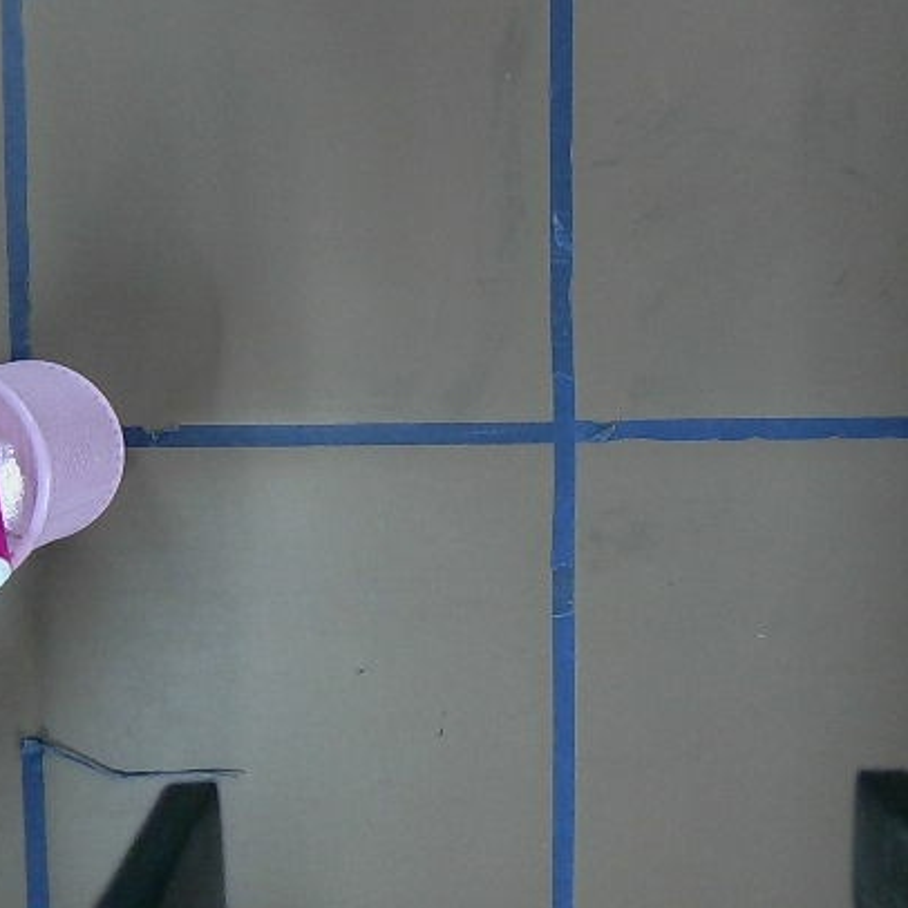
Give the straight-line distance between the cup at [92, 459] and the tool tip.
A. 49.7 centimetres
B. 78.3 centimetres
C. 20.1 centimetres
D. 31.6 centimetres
D
